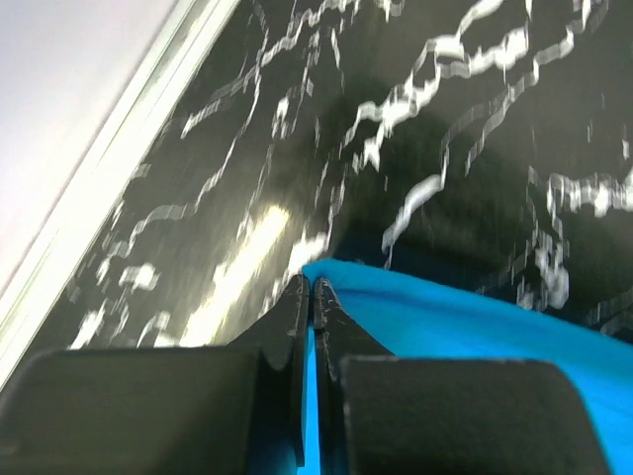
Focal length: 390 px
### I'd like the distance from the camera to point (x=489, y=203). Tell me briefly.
From the lens, point (x=489, y=203) is about 8.7 in away.

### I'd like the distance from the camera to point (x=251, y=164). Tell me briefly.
From the lens, point (x=251, y=164) is about 8.9 in away.

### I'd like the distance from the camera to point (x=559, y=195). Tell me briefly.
From the lens, point (x=559, y=195) is about 8.6 in away.

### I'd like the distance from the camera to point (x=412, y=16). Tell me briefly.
From the lens, point (x=412, y=16) is about 8.4 in away.

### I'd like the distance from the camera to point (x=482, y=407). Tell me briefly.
From the lens, point (x=482, y=407) is about 1.3 in away.

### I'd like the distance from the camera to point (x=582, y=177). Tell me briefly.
From the lens, point (x=582, y=177) is about 8.5 in away.

